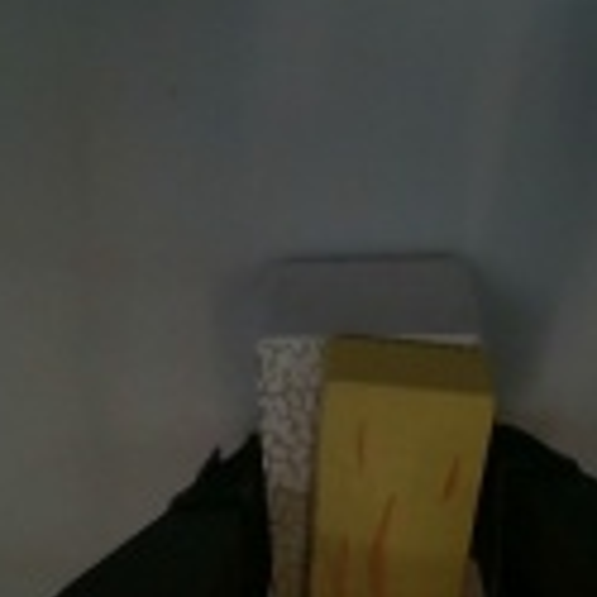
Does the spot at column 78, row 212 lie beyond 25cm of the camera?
no
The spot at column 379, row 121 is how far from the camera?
14cm
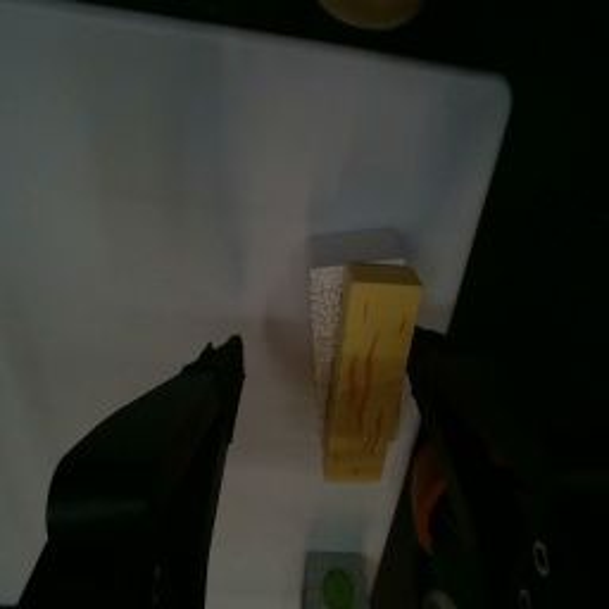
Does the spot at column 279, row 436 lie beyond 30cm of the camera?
no
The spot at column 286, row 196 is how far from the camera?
16cm
